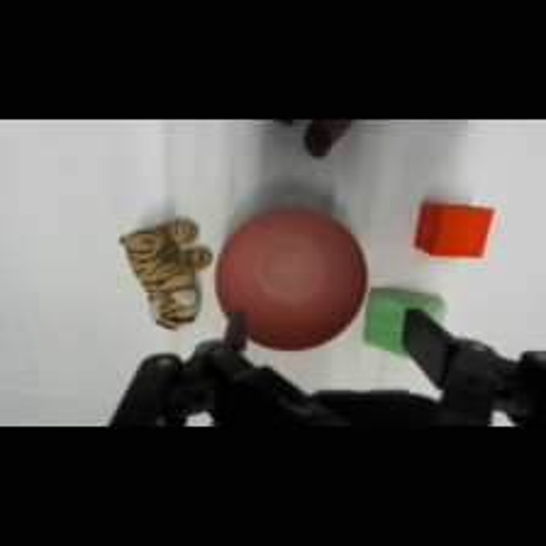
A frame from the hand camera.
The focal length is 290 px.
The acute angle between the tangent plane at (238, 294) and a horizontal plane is 57°.
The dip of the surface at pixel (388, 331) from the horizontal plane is 40°.
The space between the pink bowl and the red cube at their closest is 7.4 centimetres.
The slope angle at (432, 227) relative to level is 87°.
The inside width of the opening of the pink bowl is 16.5 centimetres.
